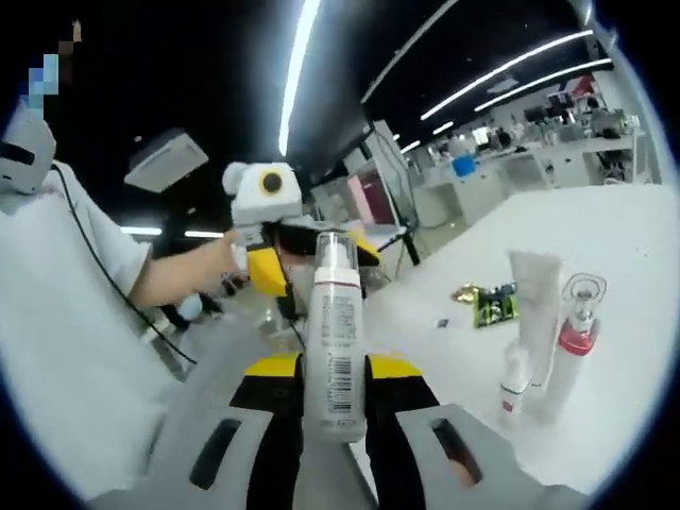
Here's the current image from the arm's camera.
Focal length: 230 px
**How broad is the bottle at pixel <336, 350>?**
About 2.7 cm

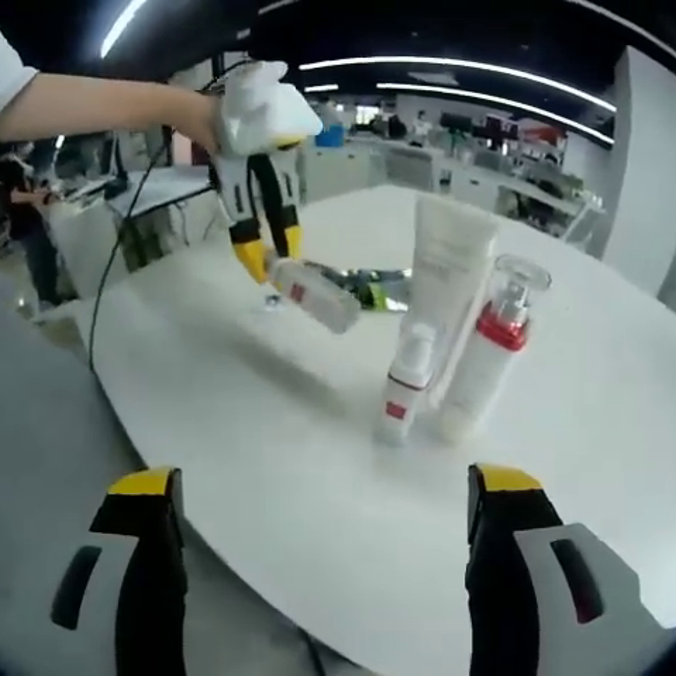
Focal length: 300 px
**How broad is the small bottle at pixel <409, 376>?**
About 2.6 cm

